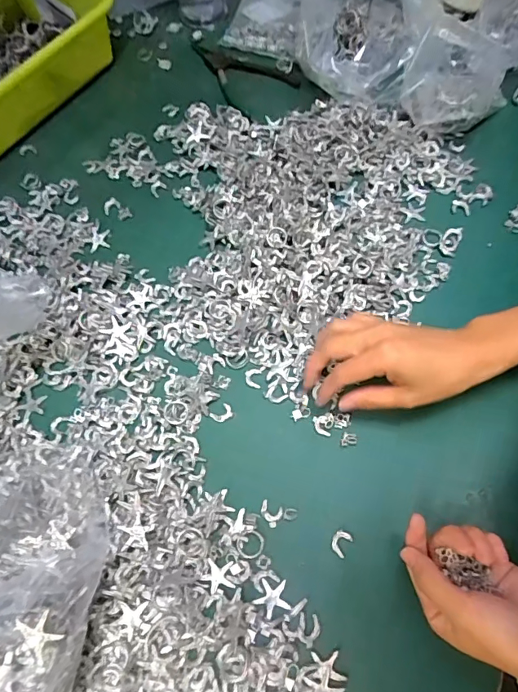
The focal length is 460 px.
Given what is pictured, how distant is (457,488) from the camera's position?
345 mm

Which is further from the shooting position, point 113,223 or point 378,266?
point 113,223

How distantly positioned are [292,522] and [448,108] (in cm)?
46.6

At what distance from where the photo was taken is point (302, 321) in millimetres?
436

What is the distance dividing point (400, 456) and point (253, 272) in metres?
0.229

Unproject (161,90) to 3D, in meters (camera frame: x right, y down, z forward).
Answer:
(-0.116, -0.314, 0.652)

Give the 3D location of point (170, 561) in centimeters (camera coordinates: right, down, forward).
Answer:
(-6.5, 16.5, 33.9)

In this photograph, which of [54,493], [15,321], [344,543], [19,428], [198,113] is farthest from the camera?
[198,113]

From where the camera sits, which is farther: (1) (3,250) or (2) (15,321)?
(1) (3,250)

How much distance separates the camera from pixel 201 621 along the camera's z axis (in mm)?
318

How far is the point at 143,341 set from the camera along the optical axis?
0.456 m

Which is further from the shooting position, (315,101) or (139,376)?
(315,101)

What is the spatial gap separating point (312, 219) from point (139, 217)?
0.624ft

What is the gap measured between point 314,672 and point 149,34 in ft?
2.570

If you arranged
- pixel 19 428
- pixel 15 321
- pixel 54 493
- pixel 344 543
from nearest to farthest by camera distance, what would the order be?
1. pixel 344 543
2. pixel 54 493
3. pixel 19 428
4. pixel 15 321

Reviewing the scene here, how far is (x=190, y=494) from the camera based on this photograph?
0.371 meters

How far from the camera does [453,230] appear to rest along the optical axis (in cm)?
47.0

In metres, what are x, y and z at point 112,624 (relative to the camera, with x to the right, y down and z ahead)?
(-0.102, 0.201, 0.320)

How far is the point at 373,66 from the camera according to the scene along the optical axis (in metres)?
0.587

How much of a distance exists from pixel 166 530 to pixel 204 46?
621 millimetres

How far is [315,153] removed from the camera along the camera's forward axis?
0.536m

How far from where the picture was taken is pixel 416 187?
1.660 feet

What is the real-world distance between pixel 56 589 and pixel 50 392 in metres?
0.191
